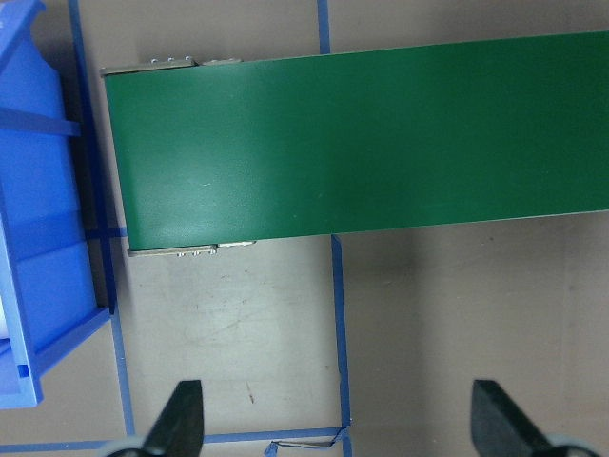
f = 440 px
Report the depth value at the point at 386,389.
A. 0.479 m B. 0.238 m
A.
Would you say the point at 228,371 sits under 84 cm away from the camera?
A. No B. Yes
B.
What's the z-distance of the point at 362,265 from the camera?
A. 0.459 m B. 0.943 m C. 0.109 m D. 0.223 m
A.
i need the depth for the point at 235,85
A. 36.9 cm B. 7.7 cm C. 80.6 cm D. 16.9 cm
A.
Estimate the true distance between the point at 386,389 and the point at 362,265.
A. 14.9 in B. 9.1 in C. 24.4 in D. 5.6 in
D.
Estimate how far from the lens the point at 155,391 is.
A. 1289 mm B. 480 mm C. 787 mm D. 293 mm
B.
